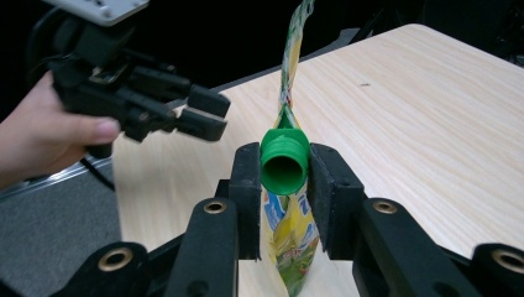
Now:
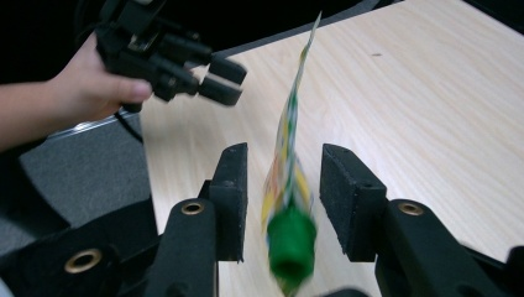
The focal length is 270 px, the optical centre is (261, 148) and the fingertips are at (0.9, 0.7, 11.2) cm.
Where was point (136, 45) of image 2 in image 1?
[100, 77]
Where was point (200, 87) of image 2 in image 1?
[178, 120]
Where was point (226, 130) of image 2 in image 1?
[211, 170]
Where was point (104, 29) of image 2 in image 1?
[60, 62]
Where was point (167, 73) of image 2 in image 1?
[137, 107]
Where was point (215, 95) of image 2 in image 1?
[196, 130]
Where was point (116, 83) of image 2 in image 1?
[75, 122]
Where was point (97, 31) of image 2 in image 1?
[52, 66]
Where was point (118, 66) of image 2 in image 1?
[77, 103]
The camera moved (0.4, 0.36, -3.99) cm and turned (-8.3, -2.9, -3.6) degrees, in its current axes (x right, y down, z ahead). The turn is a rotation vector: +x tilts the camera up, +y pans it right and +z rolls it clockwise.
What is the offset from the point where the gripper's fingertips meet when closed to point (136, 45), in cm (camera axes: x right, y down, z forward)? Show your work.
Same point in image 1: (100, 77)
Lens distortion: small
Without the rotation = (100, 77) rotated by (8.3, 2.9, 3.6) degrees = (116, 26)
Disparity in x = 116 - 136 = -20 px
Pixels from centre = 116 - 261 = -145 px
Depth = (focal length × move right - pixels from centre × move ahead) / disparity = (270 × 0.4 - (-145) × (-3.99)) / (-20) = (108 - 578.55) / (-20) = -470.55 / (-20) = 23.5 cm
Right of the camera = (x - centre x) × depth / focal length = (136 - 261) × 23.5 / 270 = -10.9 cm
Down from the camera = (y - centre y) × depth / focal length = (45 - 148) × 23.5 / 270 = -9.0 cm
Offset = (right, down, depth) - fingertips = (-10.9, -9.0, 23.5) - (0.9, 0.7, 11.2) = (-11.8, -9.7, 12.3) cm
If I closed now, would that point be between the fingertips? no
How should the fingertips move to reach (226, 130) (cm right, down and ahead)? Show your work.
Same point in image 1: (211, 170)
Lens distortion: small
Without the rotation = (211, 170) rotated by (8.3, 2.9, 3.6) degrees = (225, 128)
Disparity in y = 128 - 130 = -2 px, too small to triangulate
Depth by eye ≈ 37.0 cm
Right of the camera = (x - centre x) × depth / focal length = (226 - 261) × 37.0 / 270 = -4.8 cm
Down from the camera = (y - centre y) × depth / focal length = (130 - 148) × 37.0 / 270 = -2.5 cm
Offset = (right, down, depth) - fingertips = (-4.8, -2.5, 37.0) - (0.9, 0.7, 11.2) = (-5.7, -3.2, 25.8) cm
If I closed now, would that point be between the fingertips? no
